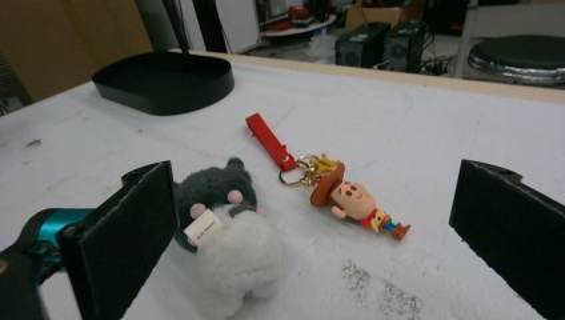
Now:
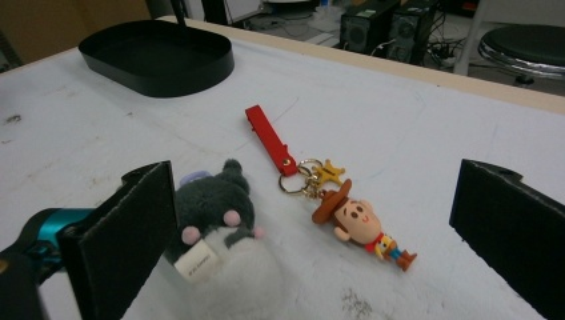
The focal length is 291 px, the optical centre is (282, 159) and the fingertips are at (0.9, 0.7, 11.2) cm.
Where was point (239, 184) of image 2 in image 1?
[241, 174]
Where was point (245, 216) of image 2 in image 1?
[248, 198]
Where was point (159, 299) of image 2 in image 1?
[170, 280]
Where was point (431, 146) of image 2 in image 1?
[420, 136]
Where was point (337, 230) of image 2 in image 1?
[334, 208]
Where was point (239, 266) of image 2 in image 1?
[242, 230]
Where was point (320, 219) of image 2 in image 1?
[318, 201]
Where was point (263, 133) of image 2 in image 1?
[263, 136]
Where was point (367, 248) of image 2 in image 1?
[363, 224]
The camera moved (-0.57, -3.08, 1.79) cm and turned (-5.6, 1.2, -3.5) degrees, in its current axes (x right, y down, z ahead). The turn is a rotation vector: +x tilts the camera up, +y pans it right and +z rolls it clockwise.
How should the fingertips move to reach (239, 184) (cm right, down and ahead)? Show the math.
Same point in image 1: (241, 174)
Lens distortion: small
Corrected for the turn = (241, 174) rotated by (5.6, -1.2, 3.5) degrees = (235, 143)
Shift in y = 143 - 184 = -41 px
Pixels from centre = 143 - 159 = -16 px
Depth = (focal length * move down - pixels from centre * move ahead) / shift = (291 * (-3.08) - (-16) * 1.79) / (-41) = (-896.28 - (-28.64)) / (-41) = -867.64 / (-41) = 21.2 cm
Right of the camera = (x - centre x) * depth / focal length = (239 - 282) * 21.2 / 291 = -3.1 cm
Down from the camera = (y - centre y) * depth / focal length = (184 - 159) * 21.2 / 291 = 1.8 cm
From the fingertips = (right, down, depth) - fingertips = (-3.1, 1.8, 21.2) - (0.9, 0.7, 11.2) = (-4.0, 1.1, 10.0) cm
Between the fingers? no
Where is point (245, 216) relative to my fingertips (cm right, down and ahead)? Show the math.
Same point in image 1: (248, 198)
Lens distortion: small
Corrected for the turn = (248, 198) rotated by (5.6, -1.2, 3.5) degrees = (241, 167)
Shift in y = 167 - 216 = -49 px
Pixels from centre = 167 - 159 = 8 px
Depth = (focal length * move down - pixels from centre * move ahead) / shift = (291 * (-3.08) - 8 * 1.79) / (-49) = (-896.28 - 14.32) / (-49) = -910.6 / (-49) = 18.6 cm
Right of the camera = (x - centre x) * depth / focal length = (245 - 282) * 18.6 / 291 = -2.4 cm
Down from the camera = (y - centre y) * depth / focal length = (216 - 159) * 18.6 / 291 = 3.6 cm
From the fingertips = (right, down, depth) - fingertips = (-2.4, 3.6, 18.6) - (0.9, 0.7, 11.2) = (-3.3, 2.9, 7.4) cm
Between the fingers? no
